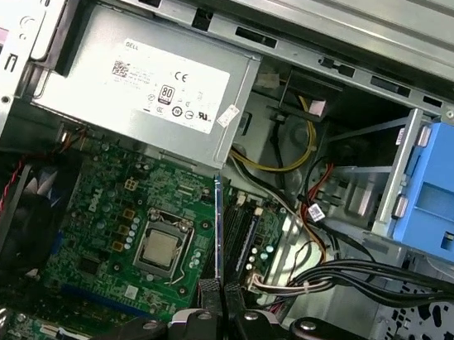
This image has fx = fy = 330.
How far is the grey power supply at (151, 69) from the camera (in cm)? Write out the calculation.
Real size ~ 7.6 cm
Opposite edges: (128, 136), (167, 27)
Size in the image = sqrt((167 - 128)**2 + (136 - 27)**2) = 116 px
Depth = focal length * real size / size in the image = 330 * 7.6 / 116 = 21.6 cm
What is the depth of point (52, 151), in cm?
27.2
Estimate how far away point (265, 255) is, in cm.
34.7
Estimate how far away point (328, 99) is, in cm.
21.9
